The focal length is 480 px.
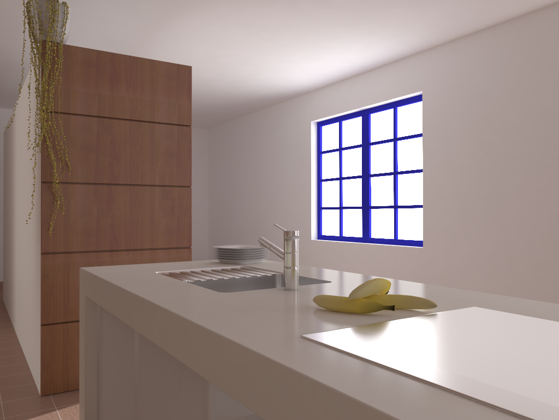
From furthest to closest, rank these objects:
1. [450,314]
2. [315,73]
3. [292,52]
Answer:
[315,73], [292,52], [450,314]

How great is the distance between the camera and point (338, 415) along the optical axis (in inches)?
23.6

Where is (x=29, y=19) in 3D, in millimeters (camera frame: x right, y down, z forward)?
(-1415, -1072, 2737)

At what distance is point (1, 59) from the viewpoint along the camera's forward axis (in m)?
4.63

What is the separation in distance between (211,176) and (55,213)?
5.56m

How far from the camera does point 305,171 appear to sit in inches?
235

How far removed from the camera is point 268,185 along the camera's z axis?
669 cm

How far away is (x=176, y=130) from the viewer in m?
3.15

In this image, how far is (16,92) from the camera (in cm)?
587

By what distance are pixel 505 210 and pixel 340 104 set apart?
2.30 metres

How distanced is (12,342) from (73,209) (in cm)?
178

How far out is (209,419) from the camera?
1.07 metres

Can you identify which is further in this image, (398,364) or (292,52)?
(292,52)

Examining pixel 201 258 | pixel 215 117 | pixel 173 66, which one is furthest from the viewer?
pixel 201 258

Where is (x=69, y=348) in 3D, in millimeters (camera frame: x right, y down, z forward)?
(-1210, 798, 2791)

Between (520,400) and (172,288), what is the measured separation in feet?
3.47

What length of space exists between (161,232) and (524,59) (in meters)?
2.92

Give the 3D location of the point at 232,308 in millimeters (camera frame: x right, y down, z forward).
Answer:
(-110, 229, 1130)

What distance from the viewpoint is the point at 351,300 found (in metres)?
1.06

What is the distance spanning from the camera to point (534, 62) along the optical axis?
140 inches

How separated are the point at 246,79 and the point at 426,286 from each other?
14.0ft

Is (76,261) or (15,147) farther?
(15,147)

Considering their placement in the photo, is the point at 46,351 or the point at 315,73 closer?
the point at 46,351
